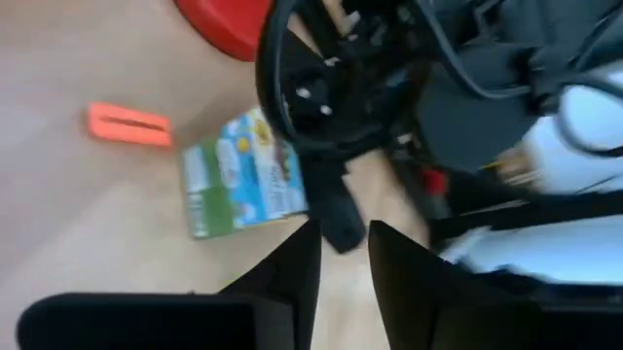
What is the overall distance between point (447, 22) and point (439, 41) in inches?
1.01

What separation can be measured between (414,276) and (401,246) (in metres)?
0.01

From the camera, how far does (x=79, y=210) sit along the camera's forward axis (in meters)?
0.19

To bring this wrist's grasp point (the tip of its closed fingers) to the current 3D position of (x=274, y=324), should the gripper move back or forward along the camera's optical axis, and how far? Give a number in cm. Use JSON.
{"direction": "back", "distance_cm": 6.9}

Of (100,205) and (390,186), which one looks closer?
(100,205)

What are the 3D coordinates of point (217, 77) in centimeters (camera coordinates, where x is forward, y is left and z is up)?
(31.4, 9.7, 10.1)

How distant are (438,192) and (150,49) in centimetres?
61.2

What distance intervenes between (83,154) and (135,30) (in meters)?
0.12

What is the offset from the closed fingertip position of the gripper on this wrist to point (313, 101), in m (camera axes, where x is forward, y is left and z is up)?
(0.098, 0.010, 0.070)

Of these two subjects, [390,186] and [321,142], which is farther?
[390,186]

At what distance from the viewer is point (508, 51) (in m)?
0.17

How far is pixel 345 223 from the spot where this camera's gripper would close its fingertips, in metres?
0.09

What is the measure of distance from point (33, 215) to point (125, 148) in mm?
69

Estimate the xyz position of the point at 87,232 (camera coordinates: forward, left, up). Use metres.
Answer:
(0.194, 0.141, -0.034)

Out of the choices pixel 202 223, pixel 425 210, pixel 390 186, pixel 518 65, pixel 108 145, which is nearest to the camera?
pixel 518 65

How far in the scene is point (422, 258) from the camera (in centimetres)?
7.5

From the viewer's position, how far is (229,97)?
12.58 inches

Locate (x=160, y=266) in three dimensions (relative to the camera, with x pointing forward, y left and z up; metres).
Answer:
(0.223, 0.110, -0.063)

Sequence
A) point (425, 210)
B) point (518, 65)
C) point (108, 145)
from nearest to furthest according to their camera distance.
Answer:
point (518, 65)
point (108, 145)
point (425, 210)

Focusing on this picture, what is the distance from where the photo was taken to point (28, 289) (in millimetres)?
167

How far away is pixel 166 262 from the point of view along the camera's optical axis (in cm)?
22.8

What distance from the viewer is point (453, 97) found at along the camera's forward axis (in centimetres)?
16.8

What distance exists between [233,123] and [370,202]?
32.4 centimetres

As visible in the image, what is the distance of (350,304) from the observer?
395 millimetres

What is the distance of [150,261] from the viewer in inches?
8.65

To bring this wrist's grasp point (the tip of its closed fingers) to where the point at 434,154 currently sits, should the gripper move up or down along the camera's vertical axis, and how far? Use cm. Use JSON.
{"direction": "up", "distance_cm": 3.3}
